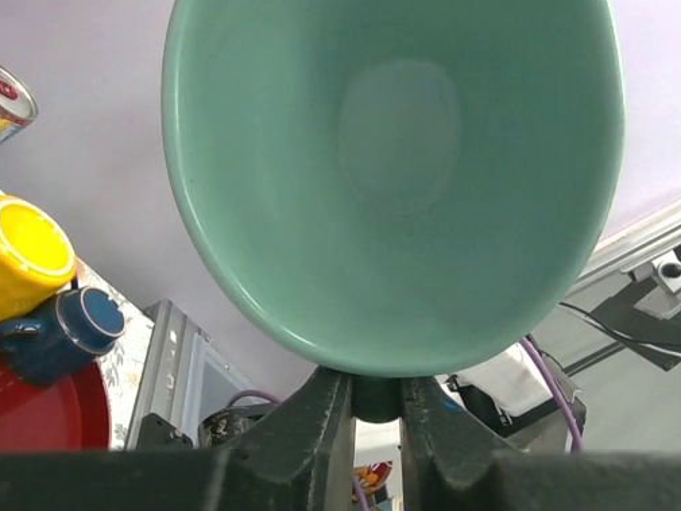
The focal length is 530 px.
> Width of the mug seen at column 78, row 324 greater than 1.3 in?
Yes.
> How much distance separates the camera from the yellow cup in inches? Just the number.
15
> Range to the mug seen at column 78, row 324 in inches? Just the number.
17
